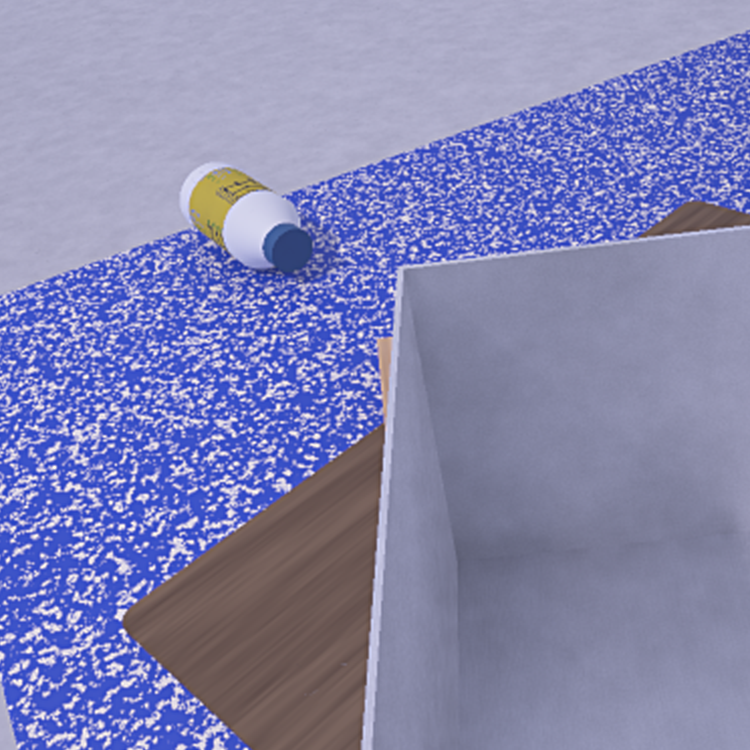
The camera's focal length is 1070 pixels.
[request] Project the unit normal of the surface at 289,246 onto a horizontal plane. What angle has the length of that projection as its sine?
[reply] about 89°
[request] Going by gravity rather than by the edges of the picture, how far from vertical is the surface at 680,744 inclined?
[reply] about 90°
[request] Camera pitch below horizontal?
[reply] about 35°
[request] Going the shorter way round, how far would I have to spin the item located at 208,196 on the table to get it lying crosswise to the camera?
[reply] about 57°
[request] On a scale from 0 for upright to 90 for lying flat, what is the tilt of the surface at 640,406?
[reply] about 0°
